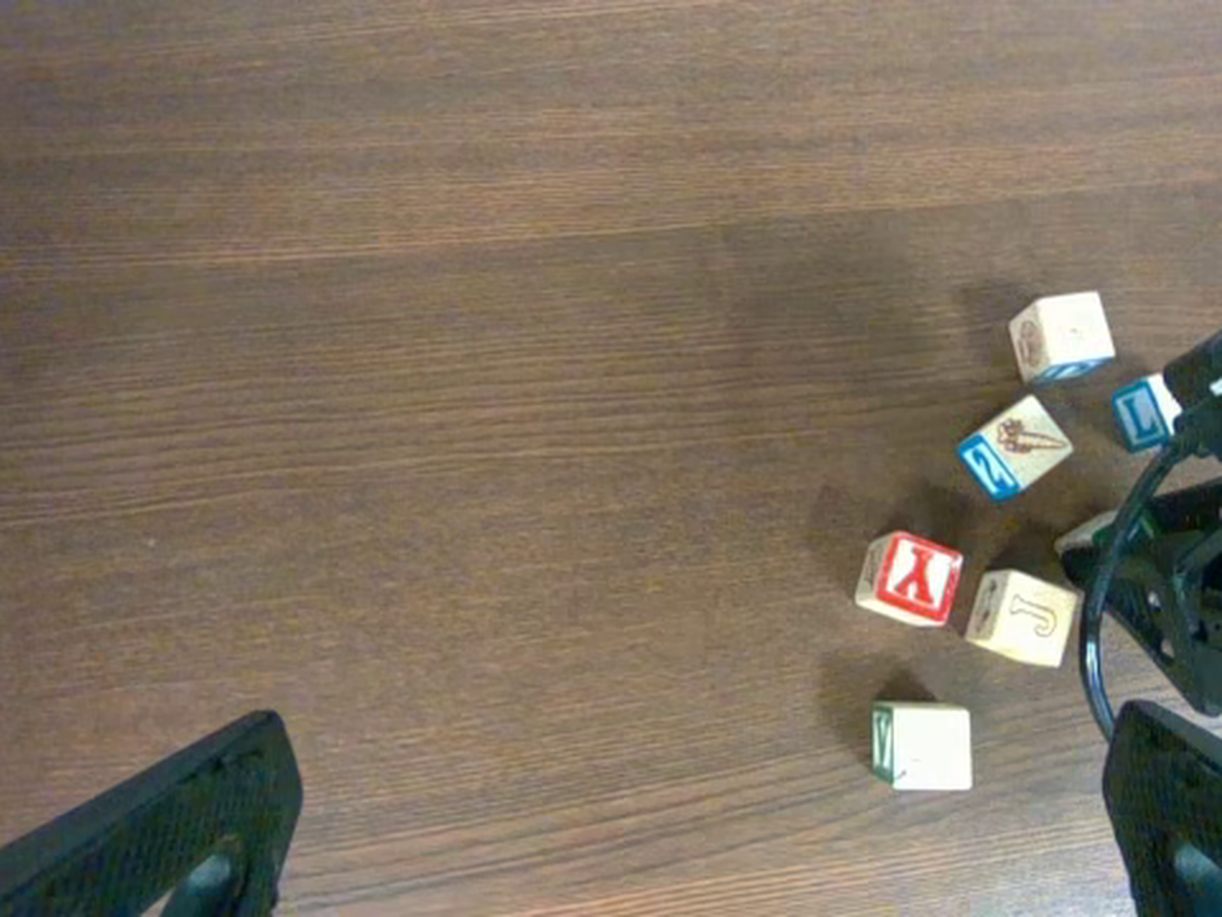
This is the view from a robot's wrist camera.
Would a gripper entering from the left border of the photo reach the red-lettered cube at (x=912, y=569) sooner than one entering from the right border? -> no
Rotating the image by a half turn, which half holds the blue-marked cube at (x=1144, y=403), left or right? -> left
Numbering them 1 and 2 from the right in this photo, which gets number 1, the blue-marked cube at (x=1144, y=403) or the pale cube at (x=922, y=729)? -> the blue-marked cube
